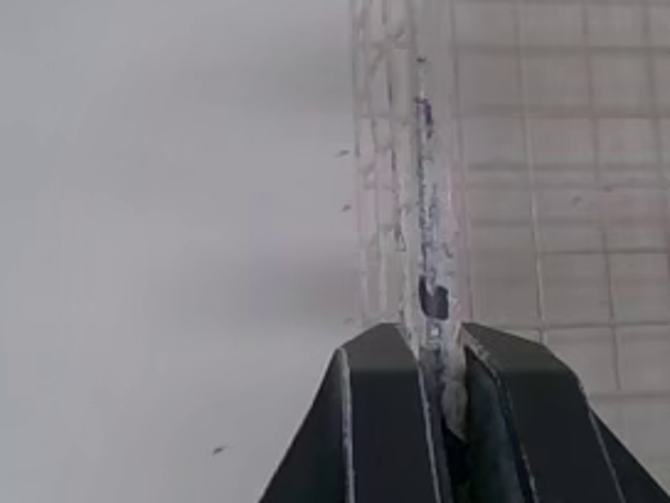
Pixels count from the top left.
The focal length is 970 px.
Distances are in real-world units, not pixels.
The estimated distance from the spot at x=311, y=25 to the spot at x=166, y=136 is 3.5 cm.
The vector from the spot at x=661, y=196 to the spot at x=617, y=208 has a length of 1.0 cm.
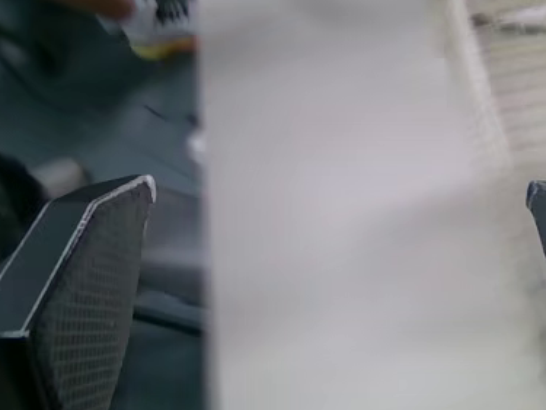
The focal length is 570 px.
The estimated distance from the spot at x=411, y=70 to the spot at x=101, y=278 is 29.4 cm.
The vector from the spot at x=206, y=122 to the spot at x=481, y=6 has a length of 18.8 cm.
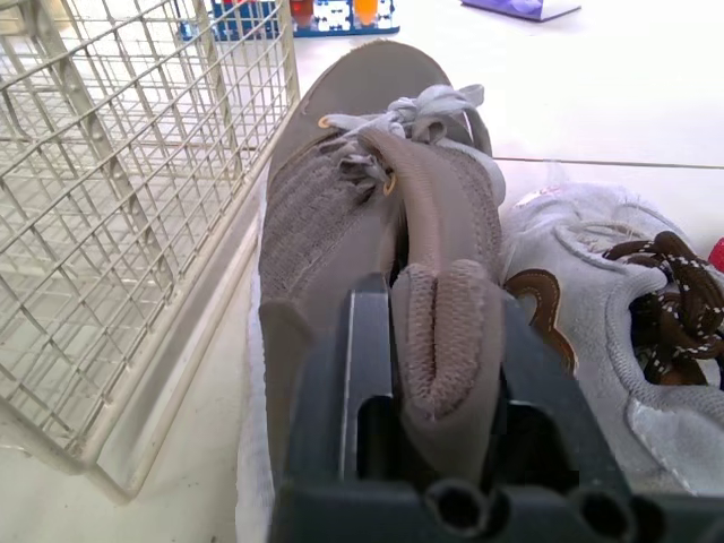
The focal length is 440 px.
The estimated distance from the spot at x=520, y=17 to the spot at x=301, y=117 is 41.5 cm.
The vector from the spot at x=421, y=173 to the spot at x=391, y=249 has a length of 2.3 cm.
